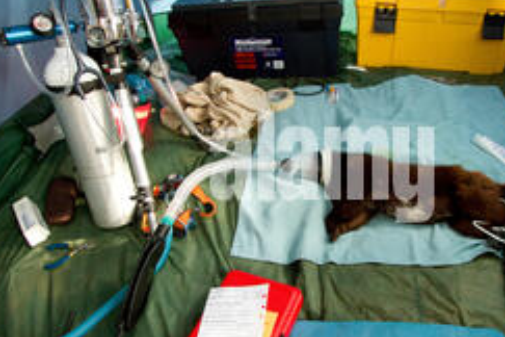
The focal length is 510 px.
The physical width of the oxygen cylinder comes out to 11.3 centimetres.
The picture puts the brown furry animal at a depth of 124.8 centimetres.
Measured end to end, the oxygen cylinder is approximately 43.4 centimetres.
